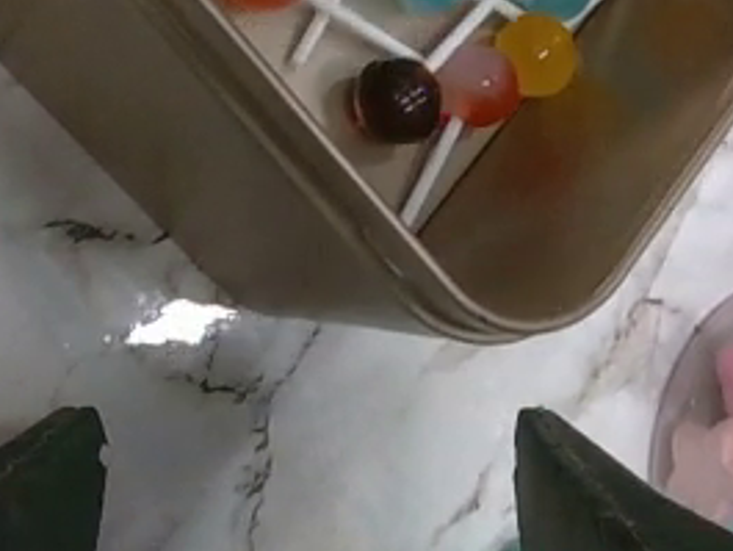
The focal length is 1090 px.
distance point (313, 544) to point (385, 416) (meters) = 0.026
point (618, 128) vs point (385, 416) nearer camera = point (618, 128)
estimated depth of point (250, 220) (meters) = 0.138
